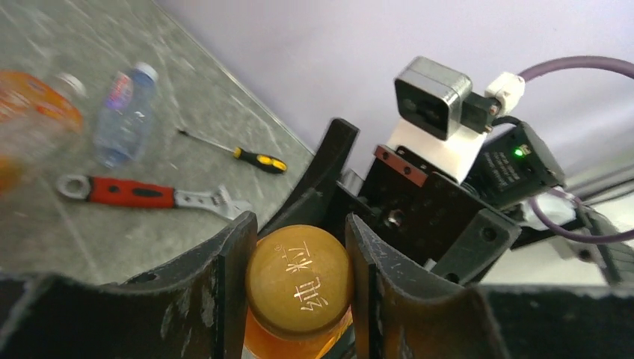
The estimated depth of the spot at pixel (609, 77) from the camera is 52.9 centimetres.
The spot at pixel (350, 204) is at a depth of 24.5 centimetres.
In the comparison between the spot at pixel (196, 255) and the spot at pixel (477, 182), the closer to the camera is the spot at pixel (196, 255).
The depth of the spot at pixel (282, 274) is 10.8 centimetres.
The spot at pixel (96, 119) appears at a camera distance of 45.0 centimetres.
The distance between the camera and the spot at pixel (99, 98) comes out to 46.7 centimetres.
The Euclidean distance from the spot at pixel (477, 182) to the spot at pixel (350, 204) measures 10.4 centimetres.
